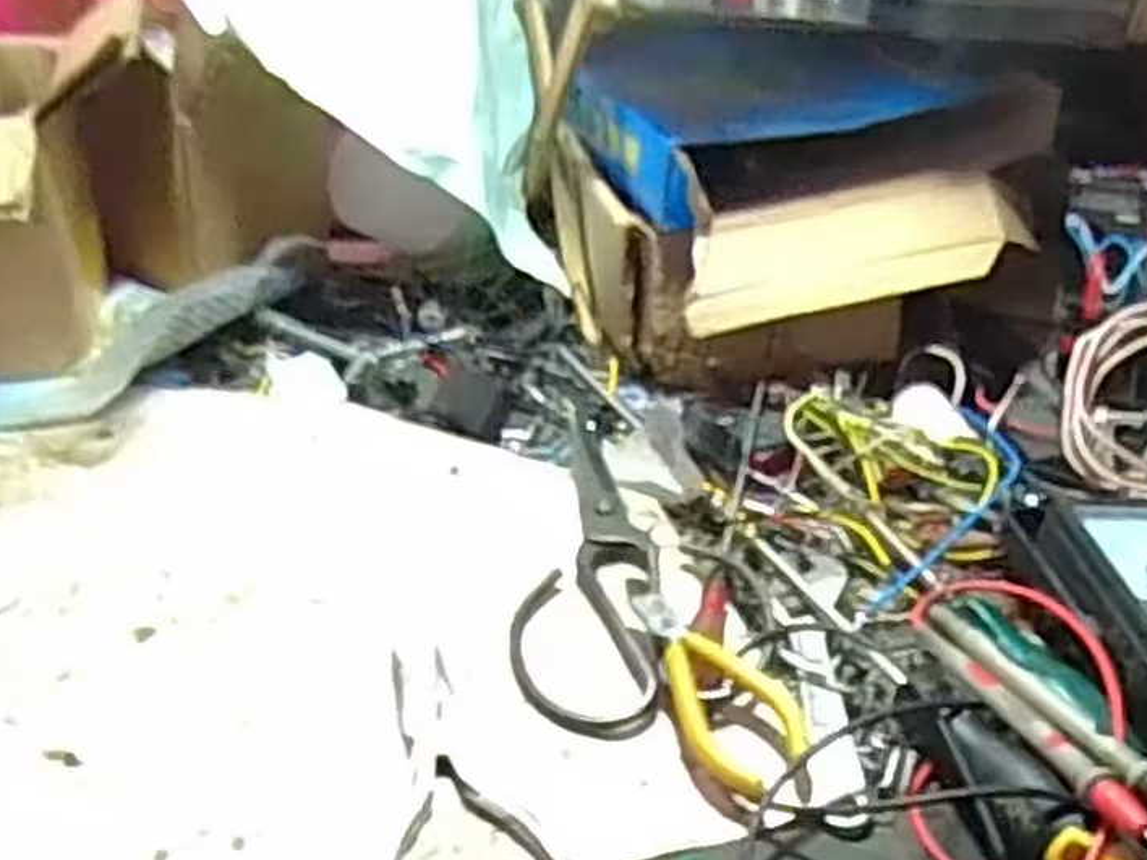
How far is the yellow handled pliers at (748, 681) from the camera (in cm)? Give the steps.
Opposite edges: (633, 601), (799, 758)
Physical size across the line of sight ~ 8.4 cm
Size in the image = sqrt((799 - 633)**2 + (758 - 601)**2) = 228 px
Focal length ~ 1200 px
Distance = focal length * physical size / size in the image = 1200 * 8.4 / 228 = 44.2 cm
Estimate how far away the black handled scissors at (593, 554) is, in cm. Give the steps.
Opposite edges: (580, 409), (580, 735)
Physical size across the line of sight ~ 14.1 cm
Size in the image = 735 - 409 = 326 px
Distance = focal length * physical size / size in the image = 1200 * 14.1 / 326 = 51.9 cm
